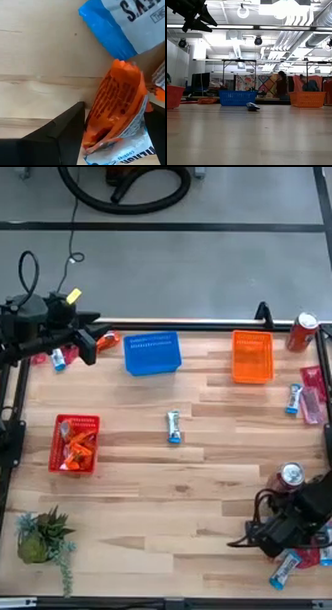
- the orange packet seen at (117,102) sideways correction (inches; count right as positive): -0.1
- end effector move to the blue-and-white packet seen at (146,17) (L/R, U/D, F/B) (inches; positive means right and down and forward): 0.3, -2.3, -1.3
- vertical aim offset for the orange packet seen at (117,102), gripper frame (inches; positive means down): -0.6
